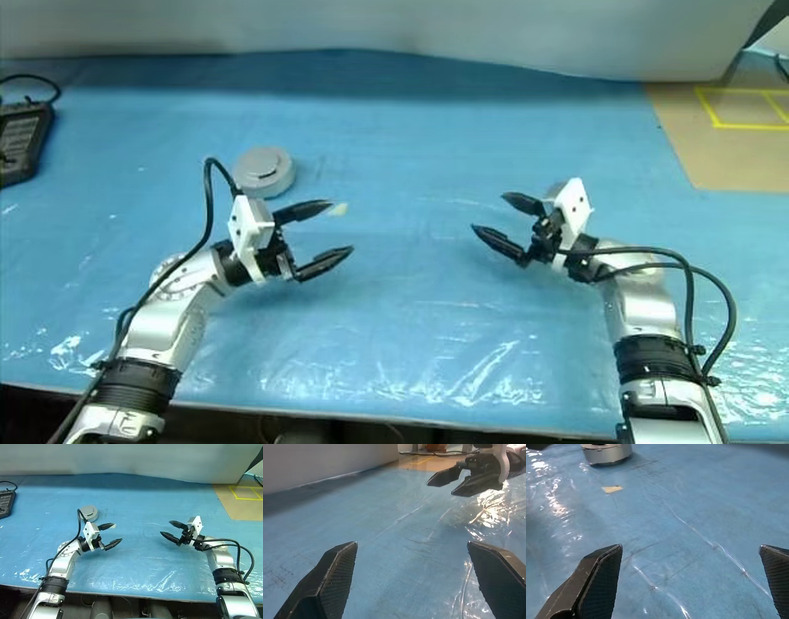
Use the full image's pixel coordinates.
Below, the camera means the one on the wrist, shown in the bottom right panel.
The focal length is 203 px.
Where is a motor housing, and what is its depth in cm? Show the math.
Pixel: (606, 448)
Endpoints: (583, 452), (631, 444)
Size in the image = sqrt((631 - 583)^2 + (452 - 444)^2) = 49 px
True size: about 8.4 cm
Distance = focal length * true size / size in the image = 203 * 8.4 / 49 = 34.8 cm
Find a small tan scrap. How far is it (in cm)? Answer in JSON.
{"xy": [613, 488], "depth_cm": 28.3}
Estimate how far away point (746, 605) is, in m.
0.135
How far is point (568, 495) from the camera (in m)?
0.280
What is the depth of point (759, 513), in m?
0.213
